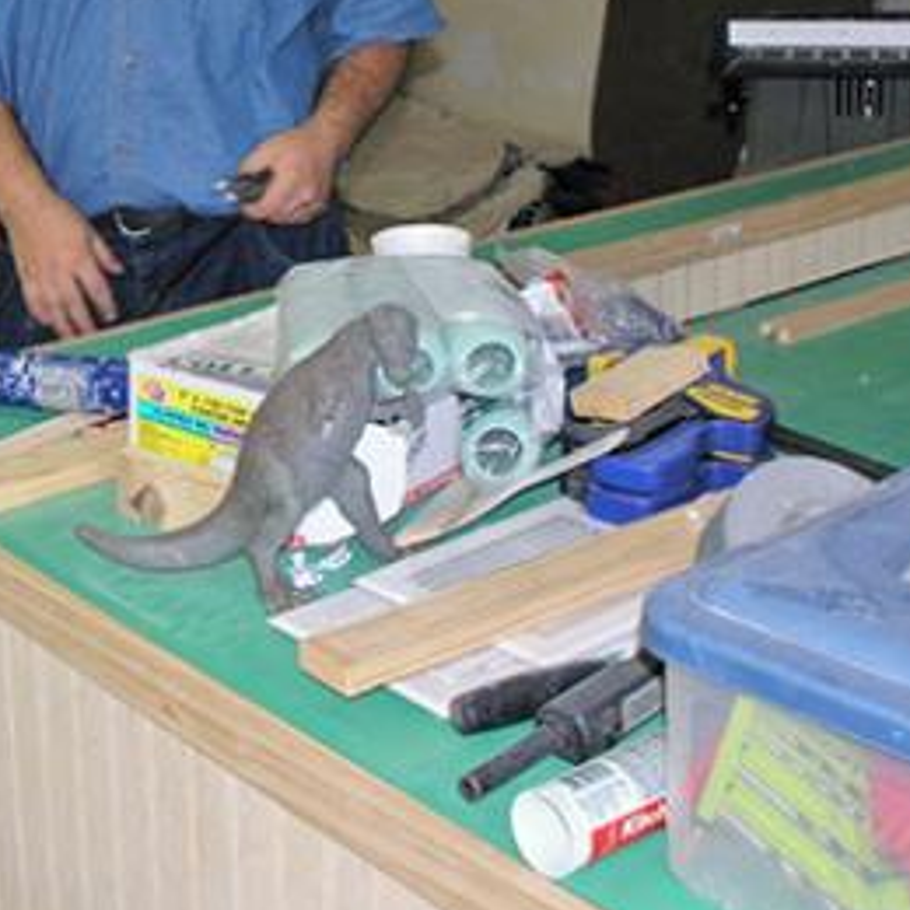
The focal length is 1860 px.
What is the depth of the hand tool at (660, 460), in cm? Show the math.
Opposite edges: (598, 521), (760, 395)
Physical size across the line of sight ≈ 14.6 cm
Apparent size = √((760 − 598)² + (521 − 395)²) = 205 px
Depth = focal length × physical size / apparent size = 1860 × 14.6 / 205 = 132.5 cm
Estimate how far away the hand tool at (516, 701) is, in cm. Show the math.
Opposite edges: (448, 708), (605, 666)
Physical size across the line of sight ≈ 8.9 cm
Apparent size = √((605 − 448)² + (708 − 666)²) = 163 px
Depth = focal length × physical size / apparent size = 1860 × 8.9 / 163 = 101.6 cm
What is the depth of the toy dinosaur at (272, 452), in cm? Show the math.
Opposite edges: (104, 558), (415, 317)
Physical size across the line of sight ≈ 24.4 cm
Apparent size = √((415 − 104)² + (558 − 317)²) = 393 px
Depth = focal length × physical size / apparent size = 1860 × 24.4 / 393 = 115.5 cm
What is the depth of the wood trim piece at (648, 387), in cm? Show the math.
Opposite edges: (577, 419), (697, 346)
Physical size across the line of sight ≈ 10.5 cm
Apparent size = √((697 − 577)² + (419 − 346)²) = 140 px
Depth = focal length × physical size / apparent size = 1860 × 10.5 / 140 = 139.5 cm
